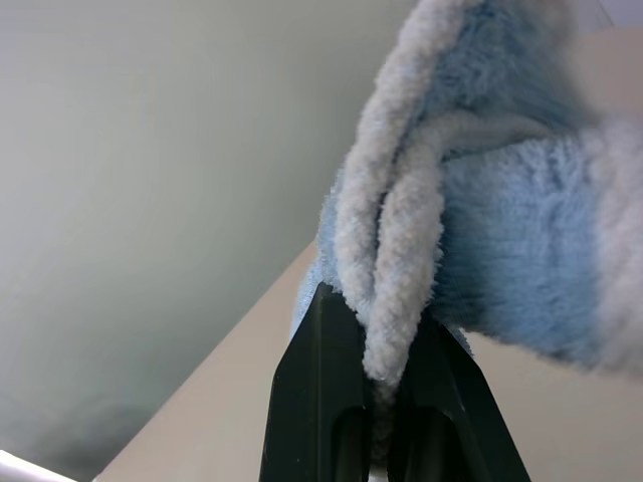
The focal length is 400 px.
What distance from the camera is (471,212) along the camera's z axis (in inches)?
2.65

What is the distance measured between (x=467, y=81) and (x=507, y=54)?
1.1 cm

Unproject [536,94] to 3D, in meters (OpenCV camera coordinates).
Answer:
(0.042, -0.028, 0.074)

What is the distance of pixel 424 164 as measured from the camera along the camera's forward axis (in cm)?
6.5

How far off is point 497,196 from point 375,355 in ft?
0.110

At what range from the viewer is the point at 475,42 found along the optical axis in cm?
6.8

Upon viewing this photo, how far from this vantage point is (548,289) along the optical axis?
6.4 centimetres

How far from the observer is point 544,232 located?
63 mm

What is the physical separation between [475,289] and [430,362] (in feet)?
0.052

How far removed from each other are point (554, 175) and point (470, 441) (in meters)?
0.043

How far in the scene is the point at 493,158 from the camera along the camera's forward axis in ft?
0.223

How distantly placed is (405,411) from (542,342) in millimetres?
26

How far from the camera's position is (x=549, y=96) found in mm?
75

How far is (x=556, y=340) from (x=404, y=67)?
51 millimetres

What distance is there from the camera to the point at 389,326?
2.42 inches

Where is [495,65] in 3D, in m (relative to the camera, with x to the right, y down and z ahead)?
(0.032, -0.032, 0.071)

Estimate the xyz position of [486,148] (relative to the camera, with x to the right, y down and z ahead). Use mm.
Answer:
(30, -17, 70)

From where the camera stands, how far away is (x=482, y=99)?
70 millimetres
